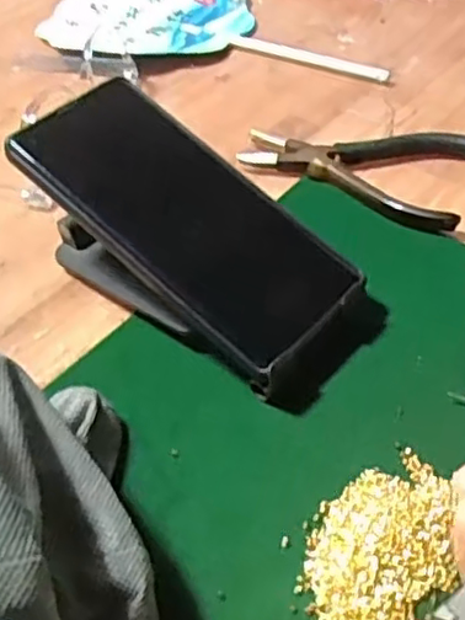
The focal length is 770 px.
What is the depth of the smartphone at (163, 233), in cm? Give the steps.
Edge pixels: (60, 106), (315, 338)
True size across the view: about 15.9 cm
Apparent size = sqrt((315 - 60)^2 + (338 - 106)^2) = 345 px
Distance from the camera = focal length * true size / apparent size = 770 * 15.9 / 345 = 35.5 cm
